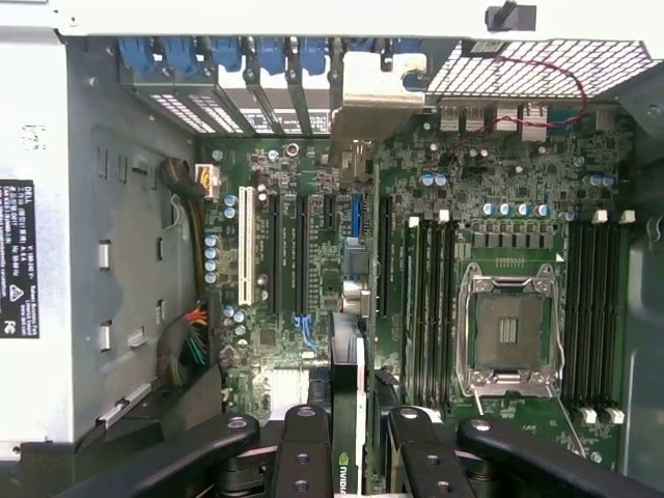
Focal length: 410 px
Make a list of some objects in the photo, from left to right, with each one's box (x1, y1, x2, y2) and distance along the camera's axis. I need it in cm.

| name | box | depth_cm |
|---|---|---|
| silver metal bracket | [98, 383, 151, 430] | 20.3 |
| blue plastic latch | [118, 37, 156, 74] | 18.2 |
| black cable bundle | [157, 158, 205, 296] | 24.3 |
| blue plastic latch | [160, 37, 199, 75] | 18.2 |
| green computer motherboard | [198, 113, 632, 469] | 30.7 |
| blue plastic latch | [212, 37, 242, 73] | 18.3 |
| blue plastic latch | [256, 37, 285, 75] | 18.1 |
| blue plastic latch | [300, 37, 326, 76] | 18.4 |
| blue plastic latch | [348, 37, 375, 52] | 18.6 |
| blue plastic latch | [393, 38, 421, 54] | 17.9 |
| silver CPU socket | [455, 262, 564, 397] | 30.8 |

